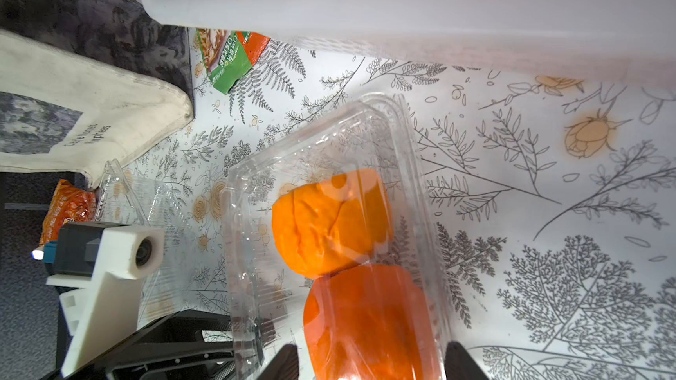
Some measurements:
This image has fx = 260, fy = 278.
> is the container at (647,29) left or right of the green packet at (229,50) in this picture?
Right.
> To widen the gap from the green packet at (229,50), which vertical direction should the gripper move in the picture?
Down.
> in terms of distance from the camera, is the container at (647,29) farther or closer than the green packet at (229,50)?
Closer.
